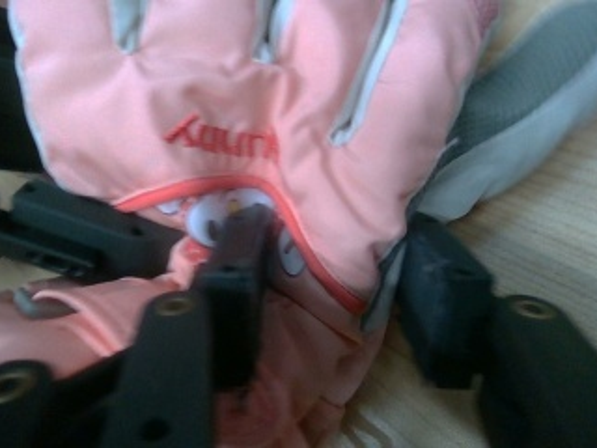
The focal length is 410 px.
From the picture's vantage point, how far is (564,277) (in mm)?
104

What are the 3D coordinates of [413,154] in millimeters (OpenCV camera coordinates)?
(23, -14, 84)

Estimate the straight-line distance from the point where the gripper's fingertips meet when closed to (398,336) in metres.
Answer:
0.033

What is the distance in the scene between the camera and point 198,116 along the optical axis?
8.6cm

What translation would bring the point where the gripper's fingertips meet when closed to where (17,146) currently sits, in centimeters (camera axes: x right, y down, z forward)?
(-10.4, -3.4, 2.6)

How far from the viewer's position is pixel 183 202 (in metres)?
0.092

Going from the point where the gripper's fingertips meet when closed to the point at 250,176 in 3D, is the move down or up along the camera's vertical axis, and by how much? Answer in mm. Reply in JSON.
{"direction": "up", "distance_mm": 17}

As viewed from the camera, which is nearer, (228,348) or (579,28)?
(228,348)

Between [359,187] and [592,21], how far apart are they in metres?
0.070

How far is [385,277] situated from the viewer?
0.088 metres

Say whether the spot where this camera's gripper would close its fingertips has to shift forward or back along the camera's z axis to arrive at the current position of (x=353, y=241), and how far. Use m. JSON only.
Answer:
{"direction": "back", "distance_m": 0.028}

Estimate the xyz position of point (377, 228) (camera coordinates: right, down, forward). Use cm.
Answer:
(1.6, 0.1, 8.4)

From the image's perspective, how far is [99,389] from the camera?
0.060 meters

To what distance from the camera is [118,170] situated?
3.50 inches

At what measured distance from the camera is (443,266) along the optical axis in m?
0.074

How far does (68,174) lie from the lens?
0.090 m

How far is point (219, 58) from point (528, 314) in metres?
0.076

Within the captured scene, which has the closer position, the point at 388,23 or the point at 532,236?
the point at 388,23

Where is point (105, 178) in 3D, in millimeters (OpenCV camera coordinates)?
(-44, -10, 90)

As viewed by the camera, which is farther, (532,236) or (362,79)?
(532,236)

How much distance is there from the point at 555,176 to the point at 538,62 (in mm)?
32

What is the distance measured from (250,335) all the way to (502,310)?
0.044 m

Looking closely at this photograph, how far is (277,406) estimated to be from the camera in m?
0.081

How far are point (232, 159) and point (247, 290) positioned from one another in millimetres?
33

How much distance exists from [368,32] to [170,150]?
0.048 metres
